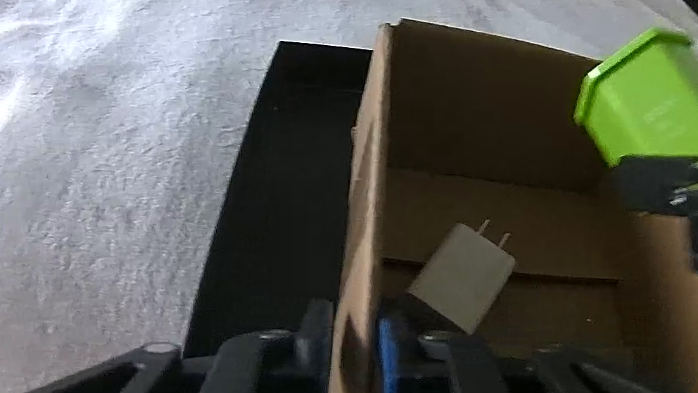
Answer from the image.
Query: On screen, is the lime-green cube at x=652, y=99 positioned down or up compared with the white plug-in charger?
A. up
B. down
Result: A
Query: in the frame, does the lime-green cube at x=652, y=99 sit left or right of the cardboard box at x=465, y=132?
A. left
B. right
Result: B
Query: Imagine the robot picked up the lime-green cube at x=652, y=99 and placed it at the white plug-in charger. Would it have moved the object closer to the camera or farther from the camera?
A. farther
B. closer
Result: A
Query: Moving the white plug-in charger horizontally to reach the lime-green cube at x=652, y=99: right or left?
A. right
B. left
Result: A
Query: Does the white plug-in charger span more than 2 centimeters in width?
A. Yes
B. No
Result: A
